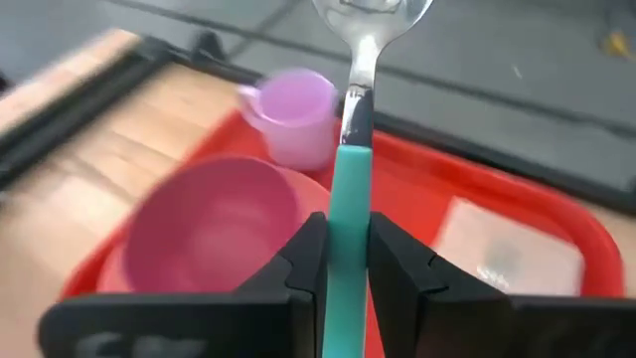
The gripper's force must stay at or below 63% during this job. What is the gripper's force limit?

63%

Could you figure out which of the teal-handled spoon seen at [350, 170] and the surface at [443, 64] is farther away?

the surface at [443, 64]

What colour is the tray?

The tray is red.

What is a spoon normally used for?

It is used for eating, scooping or stirring food.

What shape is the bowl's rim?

Round

